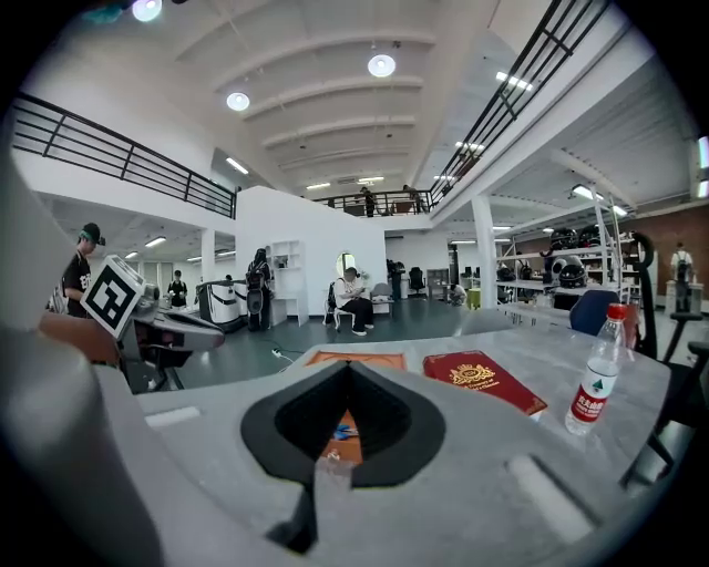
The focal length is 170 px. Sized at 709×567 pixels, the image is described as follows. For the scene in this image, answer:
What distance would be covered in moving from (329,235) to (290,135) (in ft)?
13.08

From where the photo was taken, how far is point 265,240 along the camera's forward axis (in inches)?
145.16

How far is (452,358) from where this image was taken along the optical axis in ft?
1.30

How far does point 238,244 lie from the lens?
148.68 inches

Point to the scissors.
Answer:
[340,431]

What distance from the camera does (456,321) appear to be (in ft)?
9.10

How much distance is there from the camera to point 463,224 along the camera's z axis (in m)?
4.52

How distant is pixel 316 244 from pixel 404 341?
3299 mm

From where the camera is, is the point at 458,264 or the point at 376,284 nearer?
the point at 376,284

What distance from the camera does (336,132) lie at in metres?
4.33

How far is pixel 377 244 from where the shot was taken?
141.41 inches

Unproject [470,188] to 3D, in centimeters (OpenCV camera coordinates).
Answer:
(230.2, -176.0, 262.6)

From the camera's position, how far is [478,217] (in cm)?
259.4

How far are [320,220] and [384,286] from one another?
6.635 ft

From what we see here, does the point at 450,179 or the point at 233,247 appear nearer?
the point at 450,179

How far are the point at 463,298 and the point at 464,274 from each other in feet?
3.19

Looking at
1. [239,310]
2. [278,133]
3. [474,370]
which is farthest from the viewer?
[278,133]

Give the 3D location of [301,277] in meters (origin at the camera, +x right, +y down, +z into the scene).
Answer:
(-1.105, -0.041, 3.623)
